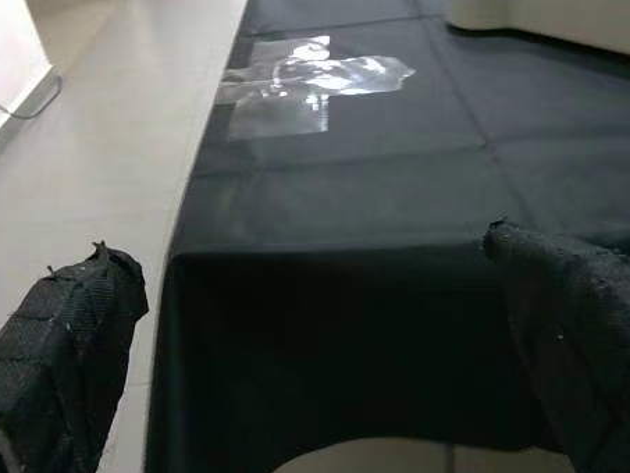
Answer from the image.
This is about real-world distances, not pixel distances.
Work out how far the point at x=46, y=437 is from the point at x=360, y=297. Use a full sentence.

The point at x=46, y=437 and the point at x=360, y=297 are 156 millimetres apart.

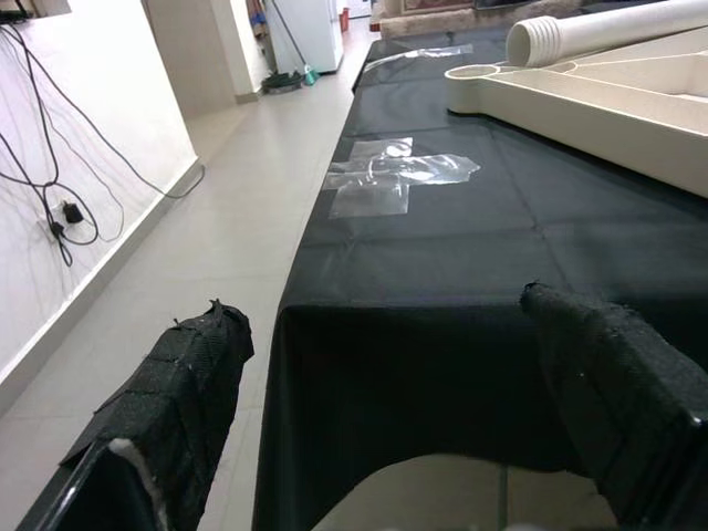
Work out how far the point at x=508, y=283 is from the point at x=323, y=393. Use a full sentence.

The point at x=508, y=283 and the point at x=323, y=393 are 107 millimetres apart.

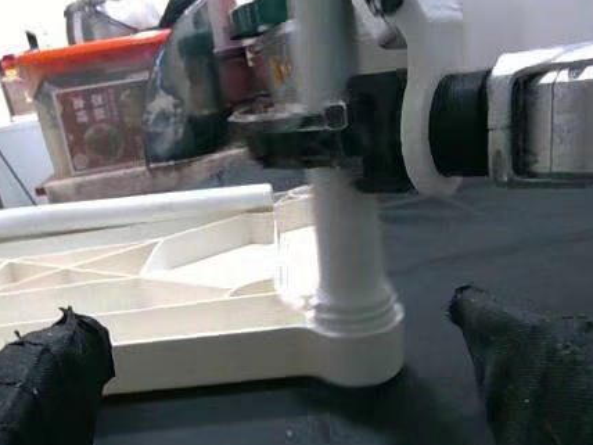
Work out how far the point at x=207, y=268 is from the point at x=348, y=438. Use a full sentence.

The point at x=207, y=268 and the point at x=348, y=438 are 258 millimetres apart.

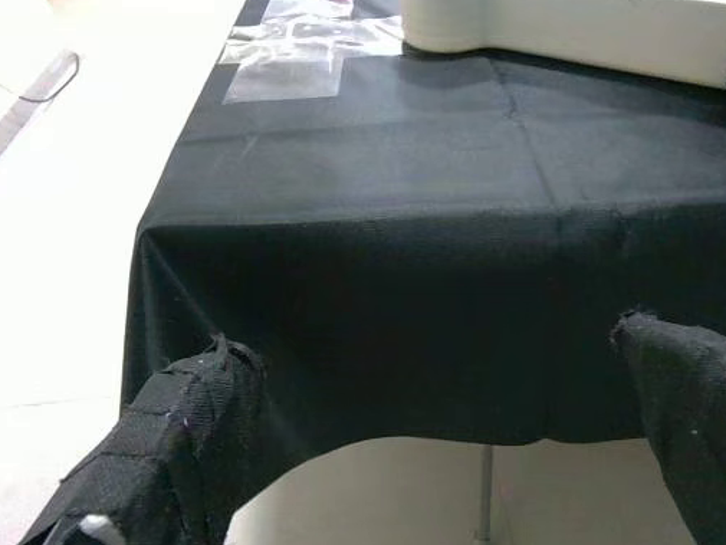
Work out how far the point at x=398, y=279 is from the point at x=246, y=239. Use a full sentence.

The point at x=398, y=279 and the point at x=246, y=239 are 54 millimetres apart.

